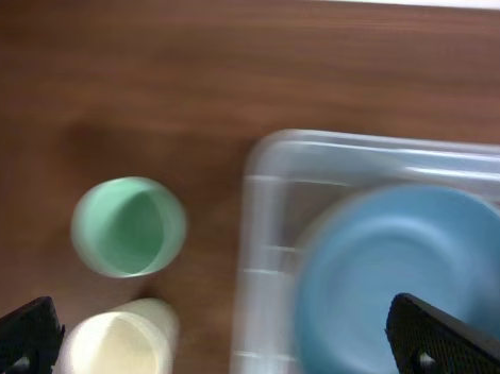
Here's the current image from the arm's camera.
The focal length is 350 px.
Input: Would a 10 cm advance of the TCP along its approach vector fall short of the container at <303, 190>? Return a boolean.
Output: true
Input: The green cup: how far in front of the fingers, along the direction the hand points in cm? Tell me briefly.
Output: 22.5 cm forward.
Input: quick check: the container at <303, 190> left or right of the tool tip
Tell me briefly.
Output: Right, that's it.
Input: What is the separation between the fingertips and the blue bowl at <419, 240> in cm? Tell me briefly.
Output: 26.7 cm away.
Input: Operator check: the green cup left or right of TCP? Answer in a sentence.
Output: I'd say left.
